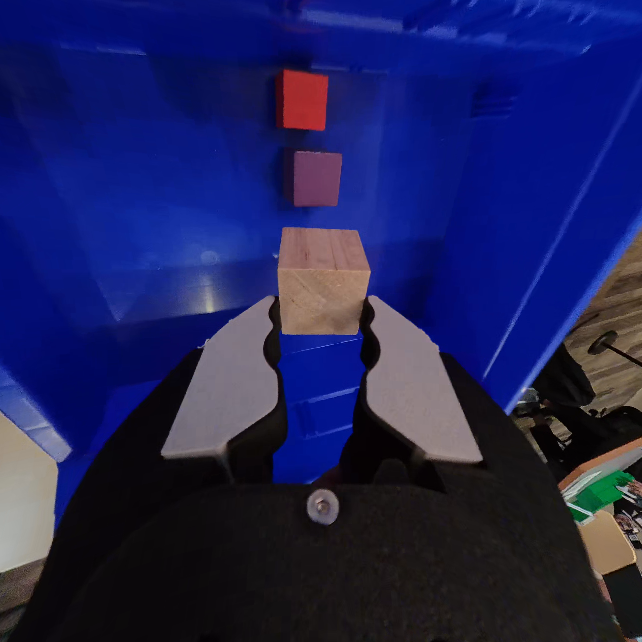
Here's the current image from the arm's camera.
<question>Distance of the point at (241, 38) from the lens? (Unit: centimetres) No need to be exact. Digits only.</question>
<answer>10</answer>
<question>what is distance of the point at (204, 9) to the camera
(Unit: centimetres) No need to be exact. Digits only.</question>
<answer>8</answer>
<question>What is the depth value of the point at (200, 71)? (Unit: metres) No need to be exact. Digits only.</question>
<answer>0.12</answer>
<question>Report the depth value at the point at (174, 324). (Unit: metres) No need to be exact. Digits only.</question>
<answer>0.19</answer>
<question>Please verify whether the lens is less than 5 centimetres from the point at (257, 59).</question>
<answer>no</answer>
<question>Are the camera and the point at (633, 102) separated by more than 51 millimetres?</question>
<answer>yes</answer>
